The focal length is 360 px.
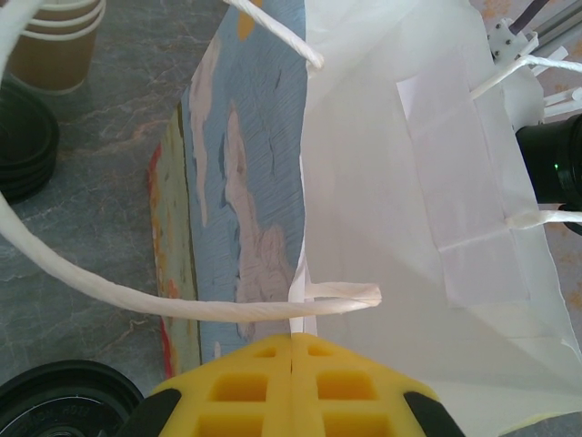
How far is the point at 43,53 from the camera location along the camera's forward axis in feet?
0.866

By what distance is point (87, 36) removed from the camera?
0.888 feet

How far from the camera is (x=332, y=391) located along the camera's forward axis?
72mm

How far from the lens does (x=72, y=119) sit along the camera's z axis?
0.328 meters

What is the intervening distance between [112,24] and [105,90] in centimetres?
8.2

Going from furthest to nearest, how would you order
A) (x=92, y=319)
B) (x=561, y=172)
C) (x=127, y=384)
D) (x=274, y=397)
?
(x=92, y=319)
(x=561, y=172)
(x=127, y=384)
(x=274, y=397)

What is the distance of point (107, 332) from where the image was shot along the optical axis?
0.295 metres

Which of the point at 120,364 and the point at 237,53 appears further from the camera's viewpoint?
the point at 120,364

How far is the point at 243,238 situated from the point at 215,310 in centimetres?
5.8

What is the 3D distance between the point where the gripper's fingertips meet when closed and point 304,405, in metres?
0.034

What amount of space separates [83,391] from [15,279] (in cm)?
14.9

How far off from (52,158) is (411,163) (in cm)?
27.6

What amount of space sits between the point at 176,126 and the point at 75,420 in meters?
0.172

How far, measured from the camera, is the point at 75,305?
29.0 cm

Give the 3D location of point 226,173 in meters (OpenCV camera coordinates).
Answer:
(-0.026, -0.020, 0.158)

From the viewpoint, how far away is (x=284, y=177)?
0.369 feet

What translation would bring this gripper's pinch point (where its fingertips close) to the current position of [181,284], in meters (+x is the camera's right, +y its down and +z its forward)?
(-0.073, 0.010, 0.150)

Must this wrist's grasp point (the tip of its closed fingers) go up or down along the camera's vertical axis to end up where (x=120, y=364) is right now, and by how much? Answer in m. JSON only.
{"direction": "down", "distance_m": 0.085}

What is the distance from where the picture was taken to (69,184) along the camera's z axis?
0.312 metres

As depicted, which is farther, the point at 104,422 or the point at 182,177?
the point at 182,177

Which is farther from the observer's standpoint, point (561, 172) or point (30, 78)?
point (30, 78)

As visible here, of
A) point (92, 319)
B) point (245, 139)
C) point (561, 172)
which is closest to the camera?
point (245, 139)

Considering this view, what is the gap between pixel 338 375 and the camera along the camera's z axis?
0.071 m

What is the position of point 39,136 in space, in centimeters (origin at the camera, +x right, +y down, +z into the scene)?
(-18.8, -6.3, 27.0)

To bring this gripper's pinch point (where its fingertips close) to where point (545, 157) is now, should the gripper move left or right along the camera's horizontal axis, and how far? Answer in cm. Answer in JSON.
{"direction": "right", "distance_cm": 16.9}

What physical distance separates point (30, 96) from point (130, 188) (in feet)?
0.341

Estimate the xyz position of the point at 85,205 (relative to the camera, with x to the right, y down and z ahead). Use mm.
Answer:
(-178, -12, 314)
